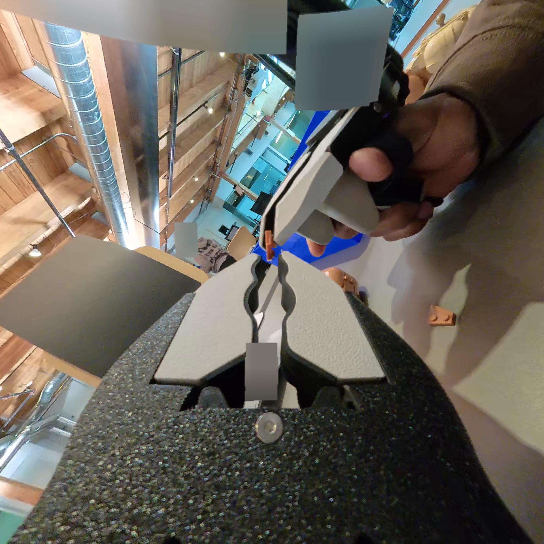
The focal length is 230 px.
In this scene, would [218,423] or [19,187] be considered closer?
[218,423]

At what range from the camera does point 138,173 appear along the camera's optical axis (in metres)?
3.44

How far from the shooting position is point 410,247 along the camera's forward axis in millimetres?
229

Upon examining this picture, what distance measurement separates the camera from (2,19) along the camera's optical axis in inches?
72.39

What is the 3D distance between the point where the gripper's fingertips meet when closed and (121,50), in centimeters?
302.5

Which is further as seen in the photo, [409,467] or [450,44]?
[450,44]

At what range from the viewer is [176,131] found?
4.85 meters

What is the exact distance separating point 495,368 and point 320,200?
0.420 ft

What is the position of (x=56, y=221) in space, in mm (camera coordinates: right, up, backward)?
(-2902, 685, -3074)

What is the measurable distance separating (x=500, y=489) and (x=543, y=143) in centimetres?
22.3

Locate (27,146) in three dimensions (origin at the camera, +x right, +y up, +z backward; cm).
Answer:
(-271.7, 139.7, -253.1)

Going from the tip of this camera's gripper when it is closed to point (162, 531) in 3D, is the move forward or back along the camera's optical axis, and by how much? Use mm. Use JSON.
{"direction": "back", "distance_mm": 107}

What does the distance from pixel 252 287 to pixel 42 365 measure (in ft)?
21.52

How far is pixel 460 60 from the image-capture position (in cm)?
16.5

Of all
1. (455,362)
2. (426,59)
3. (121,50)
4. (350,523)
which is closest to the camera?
(350,523)

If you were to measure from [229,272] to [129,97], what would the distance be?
3.29 metres

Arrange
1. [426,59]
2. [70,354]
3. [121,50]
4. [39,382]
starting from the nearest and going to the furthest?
[426,59] < [70,354] < [121,50] < [39,382]

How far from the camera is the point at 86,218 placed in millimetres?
4024

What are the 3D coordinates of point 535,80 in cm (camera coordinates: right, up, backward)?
(17.8, 12.9, -15.4)

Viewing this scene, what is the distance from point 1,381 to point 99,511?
19.673 ft

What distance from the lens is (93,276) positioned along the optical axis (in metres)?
0.59

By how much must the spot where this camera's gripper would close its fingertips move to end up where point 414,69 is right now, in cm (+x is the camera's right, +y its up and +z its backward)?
(20.3, 27.8, -18.0)

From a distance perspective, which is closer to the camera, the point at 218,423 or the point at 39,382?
the point at 218,423

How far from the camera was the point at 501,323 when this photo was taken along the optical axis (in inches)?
5.04

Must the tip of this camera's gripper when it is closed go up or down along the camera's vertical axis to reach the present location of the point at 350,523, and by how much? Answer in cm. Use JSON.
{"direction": "down", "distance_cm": 5.1}

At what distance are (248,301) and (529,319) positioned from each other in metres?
0.15

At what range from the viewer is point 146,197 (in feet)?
12.96
